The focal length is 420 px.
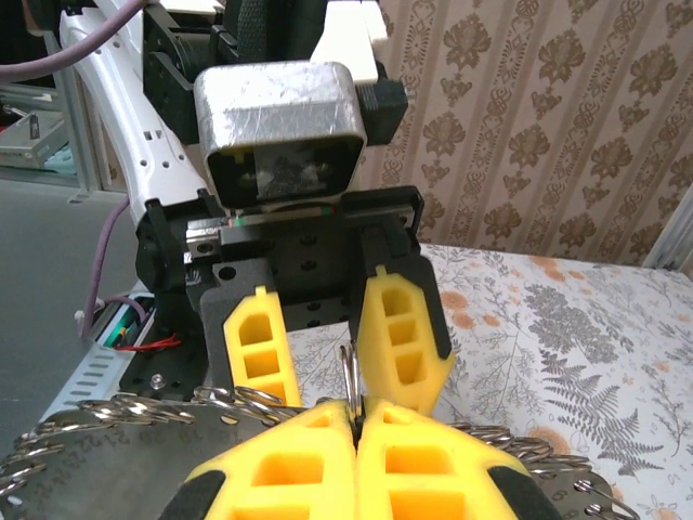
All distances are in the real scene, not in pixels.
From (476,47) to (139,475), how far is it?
0.659m

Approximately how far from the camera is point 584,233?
770 mm

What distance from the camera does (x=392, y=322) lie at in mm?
147

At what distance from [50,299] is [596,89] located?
78.8 centimetres

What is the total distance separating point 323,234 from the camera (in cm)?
15.9

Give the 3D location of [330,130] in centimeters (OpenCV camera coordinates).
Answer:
(-0.5, -3.1, 10.3)

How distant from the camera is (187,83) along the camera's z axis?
0.222 metres

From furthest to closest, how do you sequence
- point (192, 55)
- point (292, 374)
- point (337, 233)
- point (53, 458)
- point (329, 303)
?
point (192, 55) > point (329, 303) > point (337, 233) > point (292, 374) > point (53, 458)

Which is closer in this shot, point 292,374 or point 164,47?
point 292,374

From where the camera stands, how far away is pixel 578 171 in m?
0.704

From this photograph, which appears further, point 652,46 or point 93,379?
point 652,46

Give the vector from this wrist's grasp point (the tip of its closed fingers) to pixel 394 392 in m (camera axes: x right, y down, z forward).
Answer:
(0.014, 0.008, 0.047)

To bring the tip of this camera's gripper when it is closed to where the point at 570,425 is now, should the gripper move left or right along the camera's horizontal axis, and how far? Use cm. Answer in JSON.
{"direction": "right", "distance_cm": 21.8}

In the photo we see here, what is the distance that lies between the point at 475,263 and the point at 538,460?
569 mm

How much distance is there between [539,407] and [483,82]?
46.1 cm

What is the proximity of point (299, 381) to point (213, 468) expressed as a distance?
370 millimetres

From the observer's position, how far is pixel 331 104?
104 millimetres

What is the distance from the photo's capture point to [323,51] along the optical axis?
0.372ft

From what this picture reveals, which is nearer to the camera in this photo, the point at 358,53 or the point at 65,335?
the point at 358,53

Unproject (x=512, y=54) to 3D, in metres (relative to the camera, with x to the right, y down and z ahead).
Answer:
(0.236, -0.297, 0.608)

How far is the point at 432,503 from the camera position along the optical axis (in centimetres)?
5.7

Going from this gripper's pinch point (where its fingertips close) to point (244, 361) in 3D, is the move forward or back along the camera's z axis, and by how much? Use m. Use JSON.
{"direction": "forward", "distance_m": 0.043}

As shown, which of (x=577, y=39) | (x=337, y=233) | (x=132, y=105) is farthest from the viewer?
(x=577, y=39)

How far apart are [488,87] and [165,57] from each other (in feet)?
1.728

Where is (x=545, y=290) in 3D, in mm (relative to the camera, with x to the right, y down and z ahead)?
(286, 46, 616)

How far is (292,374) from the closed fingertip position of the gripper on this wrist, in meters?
0.049

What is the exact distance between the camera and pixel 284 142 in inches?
3.99
